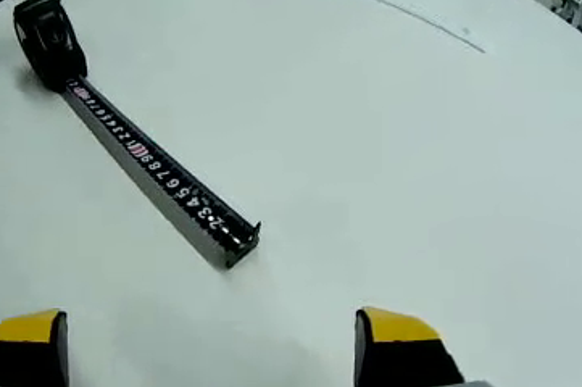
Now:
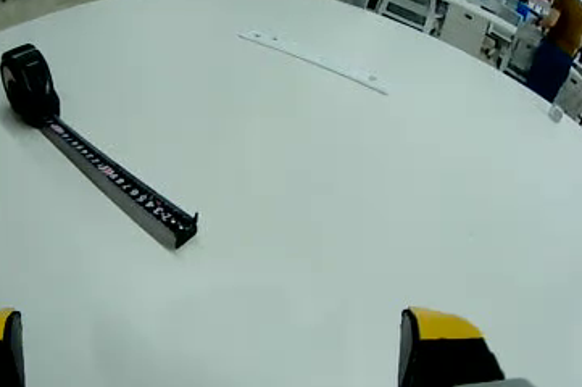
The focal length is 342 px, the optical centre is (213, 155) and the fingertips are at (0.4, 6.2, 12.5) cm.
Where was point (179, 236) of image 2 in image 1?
[231, 252]
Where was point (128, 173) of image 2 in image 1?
[165, 154]
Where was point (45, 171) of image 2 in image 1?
[68, 148]
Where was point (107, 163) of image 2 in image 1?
[139, 140]
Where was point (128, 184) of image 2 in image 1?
[165, 171]
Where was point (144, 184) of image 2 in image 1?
[186, 172]
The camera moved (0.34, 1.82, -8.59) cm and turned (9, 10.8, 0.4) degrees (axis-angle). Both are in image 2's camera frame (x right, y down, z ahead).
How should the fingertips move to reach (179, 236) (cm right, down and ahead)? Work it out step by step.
Same point in image 1: (231, 252)
Lens distortion: small
Without the rotation = (231, 252) rotated by (-9, -10.8, -0.4) degrees = (166, 315)
Shift in y = 315 − 236 = 79 px
Pixels from centre = 315 − 155 = 160 px
Depth = (focal length × move down − pixels from centre × move ahead) ÷ shift = (342 × 1.82 − 160 × (-8.59)) ÷ 79 = (622.44 − (-1374.4)) ÷ 79 = 1996.84 ÷ 79 = 25.3 cm
Right of the camera ≈ -2.6 cm
Down from the camera ≈ 6.1 cm
Offset = (right, down, depth) − fingertips = (-2.6, 6.1, 25.3) − (0.4, 6.2, 12.5) = (-3.0, -0.1, 12.8) cm
If I closed now, would that point be between the fingertips? no
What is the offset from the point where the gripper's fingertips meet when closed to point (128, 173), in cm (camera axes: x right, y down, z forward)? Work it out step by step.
Same point in image 1: (165, 154)
Lens distortion: small
Without the rotation = (165, 154) rotated by (-9, -10.8, -0.4) degrees = (96, 210)
Shift in y = 210 − 173 = 37 px
Pixels from centre = 210 − 155 = 55 px
Depth = (focal length × move down − pixels from centre × move ahead) ÷ shift = (342 × 1.82 − 55 × (-8.59)) ÷ 37 = (622.44 − (-472.45)) ÷ 37 = 1094.89 ÷ 37 = 29.6 cm
Right of the camera ≈ -7.5 cm
Down from the camera ≈ 1.6 cm
Offset = (right, down, depth) − fingertips = (-7.5, 1.6, 29.6) − (0.4, 6.2, 12.5) = (-7.9, -4.6, 17.1) cm
If I closed now, would that point be between the fingertips? no
